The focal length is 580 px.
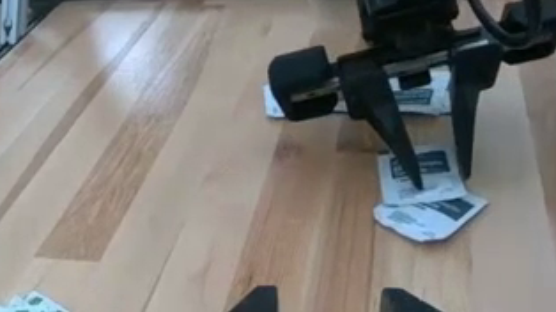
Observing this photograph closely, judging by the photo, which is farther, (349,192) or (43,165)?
(43,165)

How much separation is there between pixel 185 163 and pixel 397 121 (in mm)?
155

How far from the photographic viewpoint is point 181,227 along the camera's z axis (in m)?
0.36

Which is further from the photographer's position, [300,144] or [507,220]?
[300,144]

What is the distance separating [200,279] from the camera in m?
0.32

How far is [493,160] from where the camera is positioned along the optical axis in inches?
14.77

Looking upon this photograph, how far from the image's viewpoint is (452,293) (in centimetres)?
29.4

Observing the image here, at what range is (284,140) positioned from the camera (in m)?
0.42

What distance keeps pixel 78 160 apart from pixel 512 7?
1.040 ft

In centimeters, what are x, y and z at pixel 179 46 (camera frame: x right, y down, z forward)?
(-9.6, -10.5, 56.9)

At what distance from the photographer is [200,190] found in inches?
15.32

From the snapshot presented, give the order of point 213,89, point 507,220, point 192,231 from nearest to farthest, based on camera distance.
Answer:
point 507,220
point 192,231
point 213,89

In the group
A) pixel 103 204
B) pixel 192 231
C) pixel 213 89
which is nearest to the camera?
pixel 192 231

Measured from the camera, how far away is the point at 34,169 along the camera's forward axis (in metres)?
0.43

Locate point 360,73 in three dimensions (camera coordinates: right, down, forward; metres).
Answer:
(0.050, -0.050, 0.360)

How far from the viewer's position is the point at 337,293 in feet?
1.00

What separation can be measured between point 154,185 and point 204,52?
194 mm

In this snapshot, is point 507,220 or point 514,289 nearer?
point 514,289

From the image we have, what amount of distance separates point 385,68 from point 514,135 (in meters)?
0.11

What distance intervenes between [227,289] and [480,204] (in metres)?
0.16

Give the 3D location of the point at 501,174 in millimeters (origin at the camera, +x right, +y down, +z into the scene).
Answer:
(142, 12, 364)

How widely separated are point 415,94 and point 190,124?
6.90 inches

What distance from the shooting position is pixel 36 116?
19.59 inches
